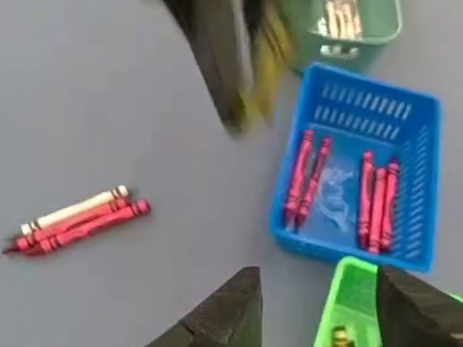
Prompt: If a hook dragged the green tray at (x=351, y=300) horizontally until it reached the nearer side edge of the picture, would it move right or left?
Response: Right.

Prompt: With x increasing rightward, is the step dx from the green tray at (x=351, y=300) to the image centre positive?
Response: No.

